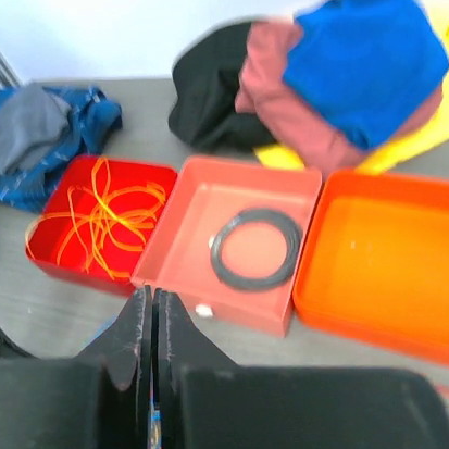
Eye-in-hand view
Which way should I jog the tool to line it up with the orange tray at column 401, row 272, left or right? Right.
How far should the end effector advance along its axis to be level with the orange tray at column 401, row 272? 20.8 centimetres.
